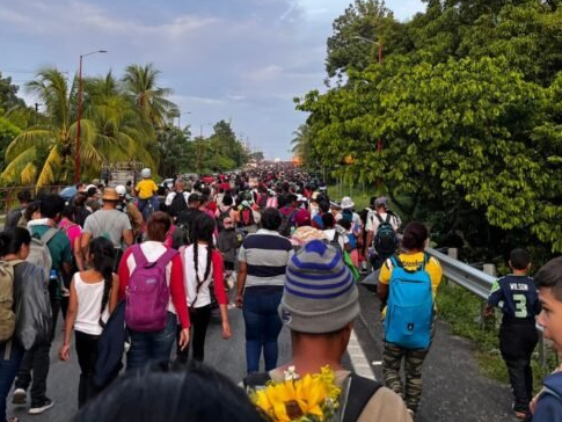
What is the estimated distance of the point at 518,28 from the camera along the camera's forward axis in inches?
622

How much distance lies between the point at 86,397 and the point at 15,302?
42.1 inches

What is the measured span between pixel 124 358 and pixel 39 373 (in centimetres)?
147

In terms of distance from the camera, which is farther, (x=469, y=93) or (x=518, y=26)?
(x=518, y=26)

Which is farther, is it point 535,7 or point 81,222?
point 535,7

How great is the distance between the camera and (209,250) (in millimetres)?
5366

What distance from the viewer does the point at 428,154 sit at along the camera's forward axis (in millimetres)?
13595

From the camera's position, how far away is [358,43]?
4120cm

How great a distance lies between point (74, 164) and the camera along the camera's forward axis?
31857mm

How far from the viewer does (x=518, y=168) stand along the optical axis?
13040mm

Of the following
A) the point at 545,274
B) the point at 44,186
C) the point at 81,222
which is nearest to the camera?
the point at 545,274

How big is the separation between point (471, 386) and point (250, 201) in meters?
10.7

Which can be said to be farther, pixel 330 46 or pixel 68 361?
pixel 330 46

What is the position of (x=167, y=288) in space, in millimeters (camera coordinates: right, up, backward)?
(-905, -614, -4531)

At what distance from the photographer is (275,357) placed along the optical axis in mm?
5279

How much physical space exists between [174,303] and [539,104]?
11378 mm

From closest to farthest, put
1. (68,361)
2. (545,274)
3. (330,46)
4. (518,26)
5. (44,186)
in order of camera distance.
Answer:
(545,274) < (68,361) < (518,26) < (44,186) < (330,46)

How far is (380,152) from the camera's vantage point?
45.7ft

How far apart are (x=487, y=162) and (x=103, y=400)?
1341 centimetres

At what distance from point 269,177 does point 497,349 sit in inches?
1201

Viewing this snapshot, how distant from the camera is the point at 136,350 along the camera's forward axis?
4575 mm

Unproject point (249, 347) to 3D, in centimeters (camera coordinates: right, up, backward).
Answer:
(-29, -125, -522)

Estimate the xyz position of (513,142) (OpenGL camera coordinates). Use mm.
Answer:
(5392, 1594, -13316)
